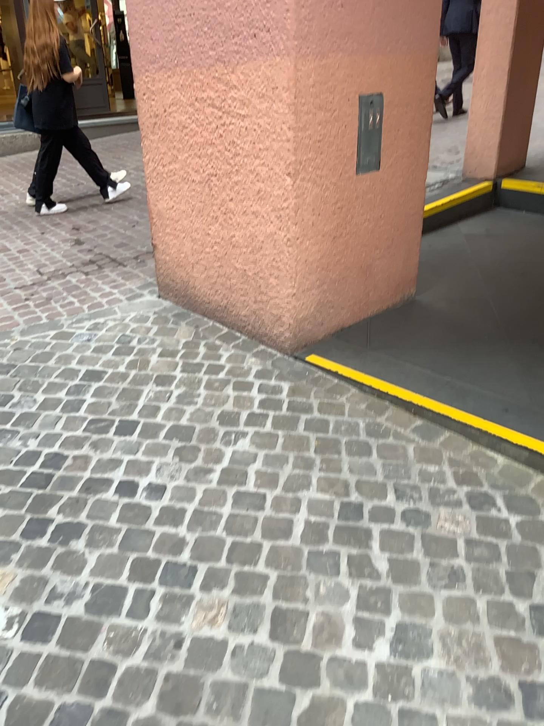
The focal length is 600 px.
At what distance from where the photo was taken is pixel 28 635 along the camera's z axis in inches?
60.8

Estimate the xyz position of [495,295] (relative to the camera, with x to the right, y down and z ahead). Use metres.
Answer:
(1.19, -0.32, 3.19)

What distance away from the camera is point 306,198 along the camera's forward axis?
2.42m

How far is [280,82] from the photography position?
219cm

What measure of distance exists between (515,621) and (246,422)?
3.62ft

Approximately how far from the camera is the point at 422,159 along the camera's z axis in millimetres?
2811

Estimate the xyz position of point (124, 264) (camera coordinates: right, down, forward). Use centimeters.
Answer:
(-91, -57, 375)

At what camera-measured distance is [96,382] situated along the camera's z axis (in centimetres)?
253

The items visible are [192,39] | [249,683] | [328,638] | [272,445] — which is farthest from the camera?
[192,39]

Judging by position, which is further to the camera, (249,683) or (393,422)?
(393,422)

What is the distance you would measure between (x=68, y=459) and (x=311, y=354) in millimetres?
1103

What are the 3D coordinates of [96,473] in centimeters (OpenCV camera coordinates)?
(-59, 40, 206)

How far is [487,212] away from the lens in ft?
15.7

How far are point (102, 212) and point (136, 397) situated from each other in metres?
2.99

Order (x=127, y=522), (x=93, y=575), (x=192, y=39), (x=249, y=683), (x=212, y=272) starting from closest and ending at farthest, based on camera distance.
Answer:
1. (x=249, y=683)
2. (x=93, y=575)
3. (x=127, y=522)
4. (x=192, y=39)
5. (x=212, y=272)

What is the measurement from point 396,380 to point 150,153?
61.7 inches

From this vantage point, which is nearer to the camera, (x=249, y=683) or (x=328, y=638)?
(x=249, y=683)

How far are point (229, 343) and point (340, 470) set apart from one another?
0.97 m

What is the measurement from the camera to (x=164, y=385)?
2.49m

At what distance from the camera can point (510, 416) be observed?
2.15m

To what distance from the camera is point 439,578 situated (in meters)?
1.65

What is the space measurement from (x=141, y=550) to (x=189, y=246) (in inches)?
61.2

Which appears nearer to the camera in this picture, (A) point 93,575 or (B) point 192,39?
(A) point 93,575
